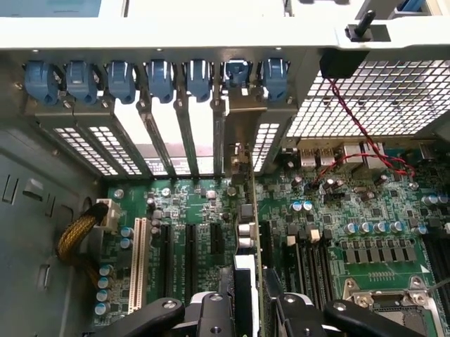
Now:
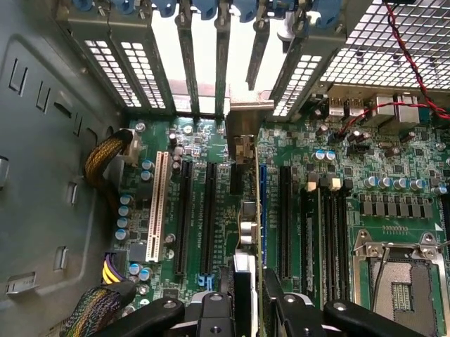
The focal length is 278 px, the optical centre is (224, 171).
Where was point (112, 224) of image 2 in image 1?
[92, 298]
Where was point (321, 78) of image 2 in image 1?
[288, 135]
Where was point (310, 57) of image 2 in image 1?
[268, 125]
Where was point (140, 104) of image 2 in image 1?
[116, 173]
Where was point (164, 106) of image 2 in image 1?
[140, 172]
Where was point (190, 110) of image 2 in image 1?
[166, 173]
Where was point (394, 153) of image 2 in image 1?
[369, 198]
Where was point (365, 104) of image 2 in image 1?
[336, 152]
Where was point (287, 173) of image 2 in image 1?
[267, 228]
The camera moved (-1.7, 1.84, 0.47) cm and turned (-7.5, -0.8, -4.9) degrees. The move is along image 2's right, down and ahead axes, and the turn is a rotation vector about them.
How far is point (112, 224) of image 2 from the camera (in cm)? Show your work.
Match in image 1: (92, 298)
Lens distortion: small
Corrected for the turn = (92, 298) rotated by (7.5, 0.8, 4.9) degrees = (94, 245)
Disparity in y = 245 - 224 = 21 px
Pixels from centre = 245 - 171 = 74 px
Depth = (focal length * move down - pixels from centre * move ahead) / disparity = (278 * 1.84 - 74 * 0.47) / 21 = (511.52 - 34.78) / 21 = 476.74 / 21 = 22.7 cm
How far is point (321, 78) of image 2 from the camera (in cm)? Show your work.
Match in image 1: (288, 135)
Lens distortion: small
Corrected for the turn = (288, 135) rotated by (7.5, 0.8, 4.9) degrees = (298, 103)
Disparity in y = 103 - 78 = 25 px
Pixels from centre = 103 - 171 = -68 px
Depth = (focal length * move down - pixels from centre * move ahead) / disparity = (278 * 1.84 - (-68) * 0.47) / 25 = (511.52 - (-31.96)) / 25 = 543.48 / 25 = 21.7 cm
